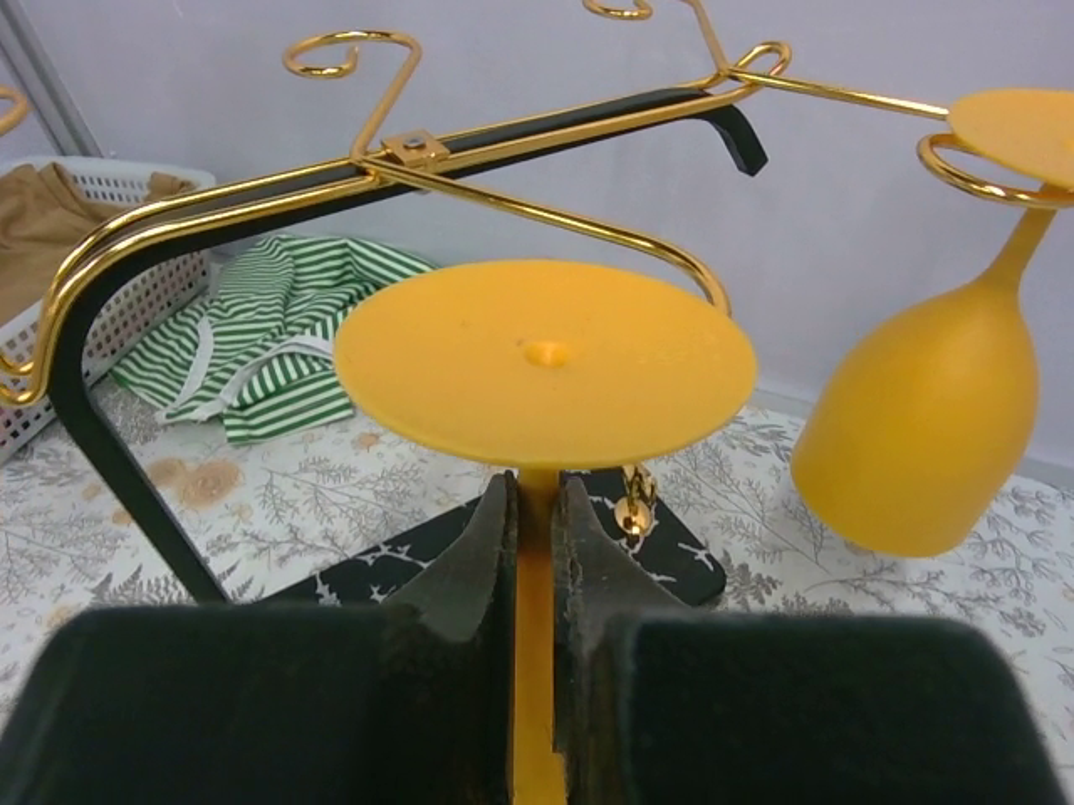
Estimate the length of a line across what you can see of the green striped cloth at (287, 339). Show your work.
Physical span ~ 23.1 cm
Endpoints: (195, 420), (393, 249)
Span in pixels = sqrt((393 - 195)**2 + (420 - 249)**2) = 262 px
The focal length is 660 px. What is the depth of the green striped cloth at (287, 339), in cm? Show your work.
Distance from the camera = focal length * physical span / span in pixels = 660 * 23.1 / 262 = 58.2 cm
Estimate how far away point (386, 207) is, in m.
0.592
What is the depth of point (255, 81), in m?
0.557
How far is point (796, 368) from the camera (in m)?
0.514
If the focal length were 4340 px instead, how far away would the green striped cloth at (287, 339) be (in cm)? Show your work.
Distance from the camera = focal length * physical span / span in pixels = 4340 * 23.1 / 262 = 382.6 cm
